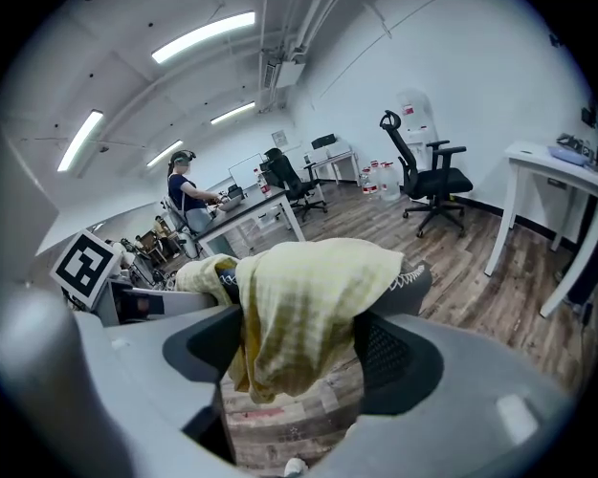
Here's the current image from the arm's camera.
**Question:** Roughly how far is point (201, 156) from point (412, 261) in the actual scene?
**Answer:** approx. 5.63 metres

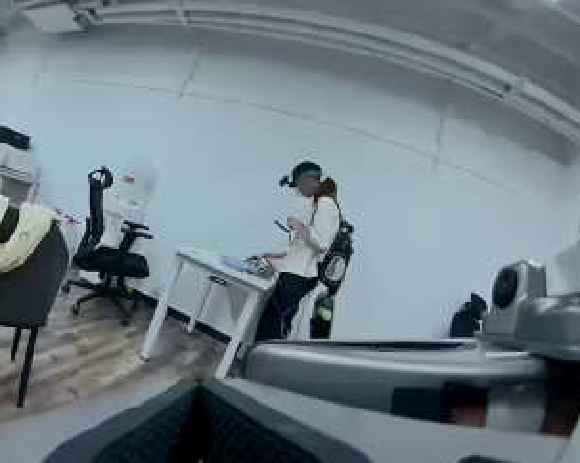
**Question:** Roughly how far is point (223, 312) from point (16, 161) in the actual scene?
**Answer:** approx. 2.90 metres

